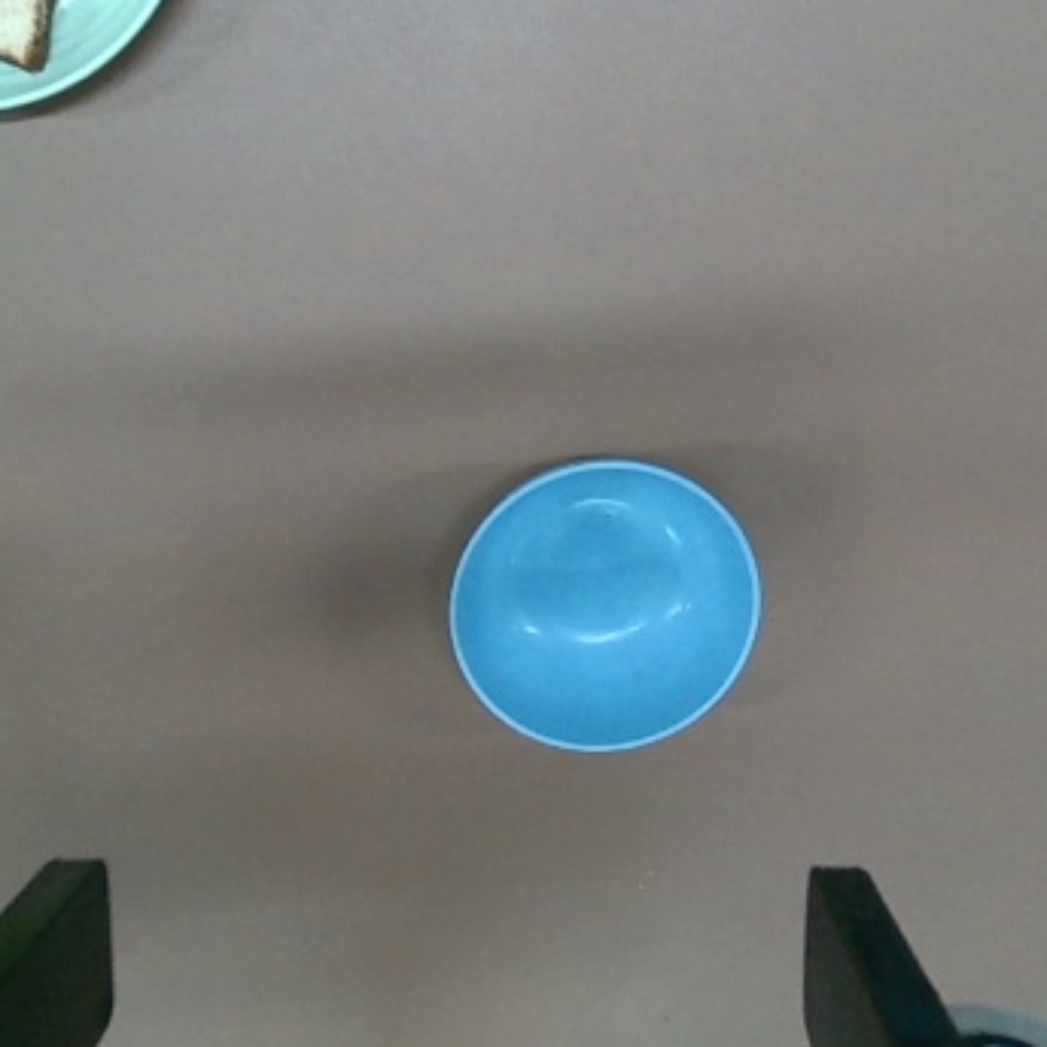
**Question:** 68 millimetres: is the blue bowl near <607, 585> wider than that? (Y/N)
**Answer:** Y

**Question:** Depth reading at the blue bowl near <607, 585>? No need to be exact.
**Answer:** 555 millimetres

